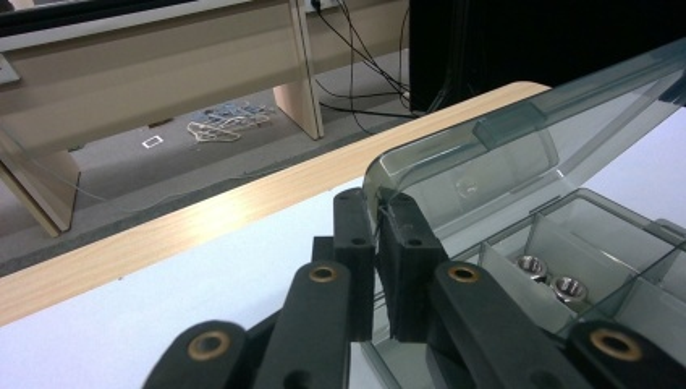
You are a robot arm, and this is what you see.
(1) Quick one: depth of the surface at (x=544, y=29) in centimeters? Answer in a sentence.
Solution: That's 104 cm.
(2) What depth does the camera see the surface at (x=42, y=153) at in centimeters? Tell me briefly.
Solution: Estimated at 127 cm.
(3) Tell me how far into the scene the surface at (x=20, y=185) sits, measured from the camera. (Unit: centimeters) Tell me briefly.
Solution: About 126 cm from the camera.
